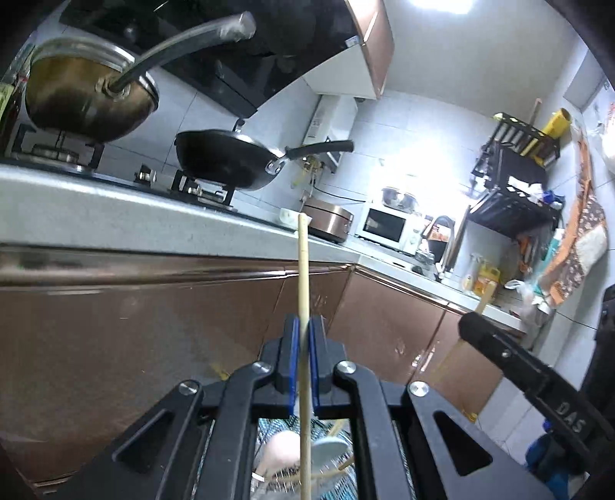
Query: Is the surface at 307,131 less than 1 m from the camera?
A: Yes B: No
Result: B
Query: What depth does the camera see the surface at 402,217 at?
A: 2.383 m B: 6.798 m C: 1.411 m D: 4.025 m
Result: C
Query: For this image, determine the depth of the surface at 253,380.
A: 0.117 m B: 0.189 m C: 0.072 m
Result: C
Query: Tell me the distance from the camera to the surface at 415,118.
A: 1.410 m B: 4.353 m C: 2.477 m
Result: A
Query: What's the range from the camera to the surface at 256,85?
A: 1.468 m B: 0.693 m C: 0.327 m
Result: B
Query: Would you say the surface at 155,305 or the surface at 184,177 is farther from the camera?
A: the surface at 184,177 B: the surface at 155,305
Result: A
